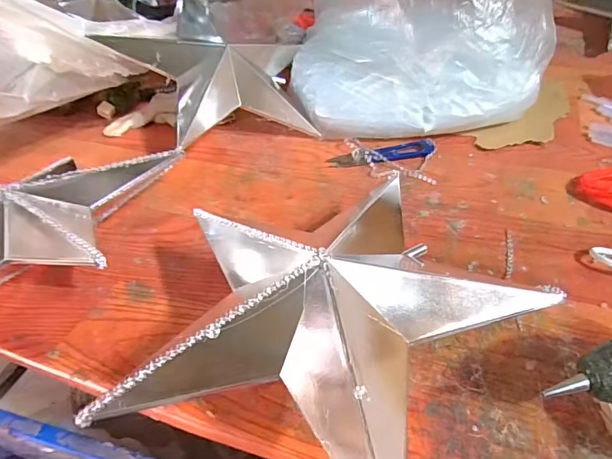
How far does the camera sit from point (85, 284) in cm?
40.5

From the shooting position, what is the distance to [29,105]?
0.464 m

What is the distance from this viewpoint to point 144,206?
47.9 centimetres

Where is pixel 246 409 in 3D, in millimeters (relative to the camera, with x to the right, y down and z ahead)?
(-39, 121, 297)

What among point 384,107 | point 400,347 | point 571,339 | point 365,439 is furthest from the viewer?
point 384,107

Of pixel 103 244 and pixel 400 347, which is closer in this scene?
pixel 400 347

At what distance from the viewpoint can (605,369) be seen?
21.0 centimetres

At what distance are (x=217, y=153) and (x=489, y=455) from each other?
1.381 ft

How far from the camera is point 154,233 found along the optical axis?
1.462 feet

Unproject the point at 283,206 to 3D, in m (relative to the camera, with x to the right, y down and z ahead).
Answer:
(-0.020, -0.023, 0.445)

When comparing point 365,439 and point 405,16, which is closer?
point 365,439

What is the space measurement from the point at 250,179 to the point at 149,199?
4.20 inches

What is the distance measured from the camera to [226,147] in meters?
0.539

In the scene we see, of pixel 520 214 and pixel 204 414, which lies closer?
pixel 204 414

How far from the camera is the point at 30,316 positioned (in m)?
0.388

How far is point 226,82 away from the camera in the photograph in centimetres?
50.8

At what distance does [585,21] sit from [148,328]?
0.833 metres

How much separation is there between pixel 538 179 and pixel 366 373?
337 mm

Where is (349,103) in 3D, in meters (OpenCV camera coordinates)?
(0.051, -0.143, 0.490)

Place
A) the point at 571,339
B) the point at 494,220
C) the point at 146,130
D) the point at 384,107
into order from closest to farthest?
the point at 571,339, the point at 494,220, the point at 384,107, the point at 146,130

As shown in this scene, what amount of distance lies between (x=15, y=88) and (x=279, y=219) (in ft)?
0.958

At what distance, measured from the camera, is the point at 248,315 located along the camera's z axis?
242mm

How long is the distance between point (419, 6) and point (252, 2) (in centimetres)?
29.5
